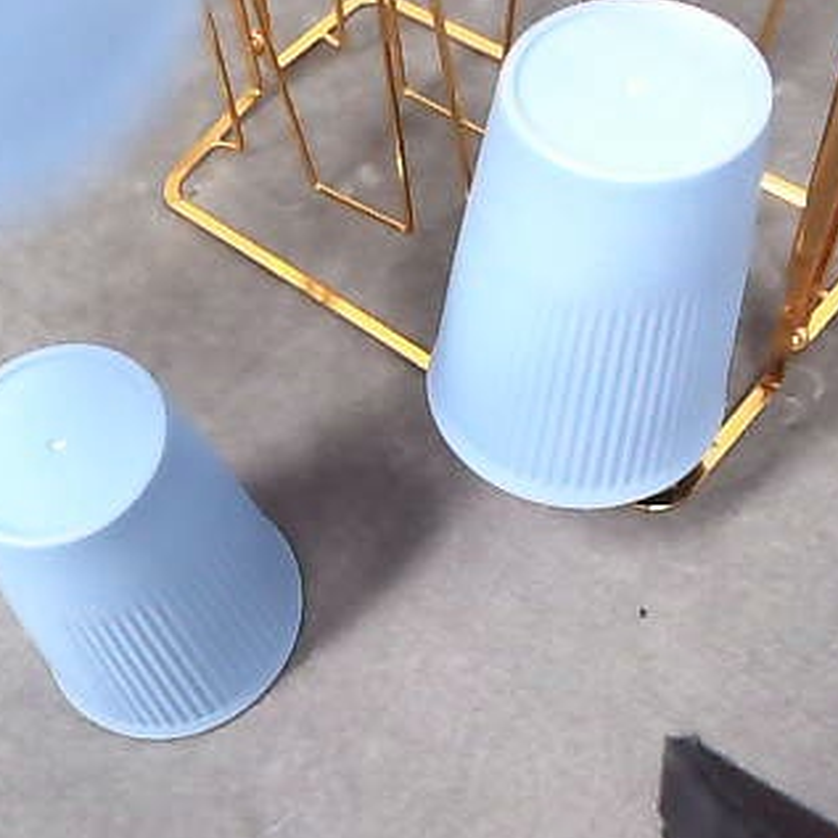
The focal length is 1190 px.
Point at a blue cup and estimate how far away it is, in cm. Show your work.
Position in the image: (146, 577)
Edges: (10, 607), (229, 473)
Size in the image = √((229 - 10)² + (607 - 473)²) = 257 px
Actual size ≈ 6.5 cm
Distance from the camera = focal length · actual size / size in the image = 1190 · 6.5 / 257 = 30.1 cm
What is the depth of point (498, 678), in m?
0.35
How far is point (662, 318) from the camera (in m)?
0.26
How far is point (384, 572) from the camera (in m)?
0.37
